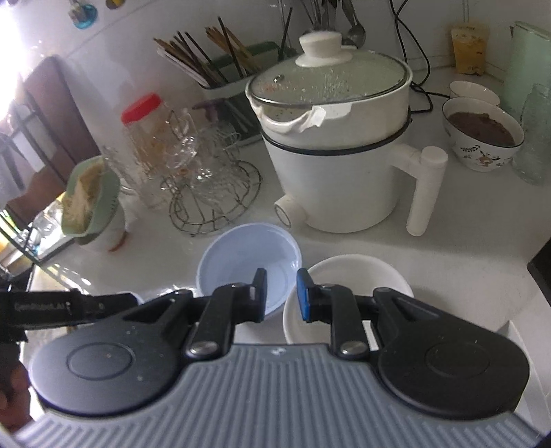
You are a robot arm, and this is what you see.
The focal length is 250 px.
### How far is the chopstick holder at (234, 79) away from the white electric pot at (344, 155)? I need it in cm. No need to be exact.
30 cm

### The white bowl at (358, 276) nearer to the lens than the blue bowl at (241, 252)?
yep

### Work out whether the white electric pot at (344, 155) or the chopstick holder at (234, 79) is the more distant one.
the chopstick holder

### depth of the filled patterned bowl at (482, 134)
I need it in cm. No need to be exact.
31 cm

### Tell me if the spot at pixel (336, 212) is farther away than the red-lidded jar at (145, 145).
nope

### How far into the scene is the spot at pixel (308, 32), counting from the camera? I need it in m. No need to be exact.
0.39 m

